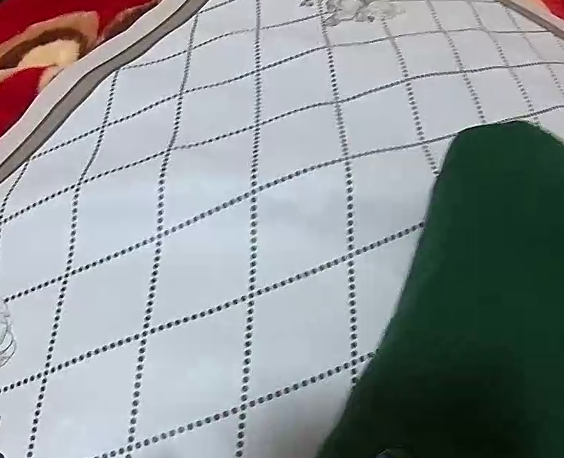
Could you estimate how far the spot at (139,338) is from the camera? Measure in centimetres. roughly 23.1 centimetres
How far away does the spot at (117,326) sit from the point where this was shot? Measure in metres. roughly 0.234 metres
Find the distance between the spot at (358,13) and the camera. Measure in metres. roughly 0.413 metres
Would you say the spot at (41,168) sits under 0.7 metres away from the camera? yes
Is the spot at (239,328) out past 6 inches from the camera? yes
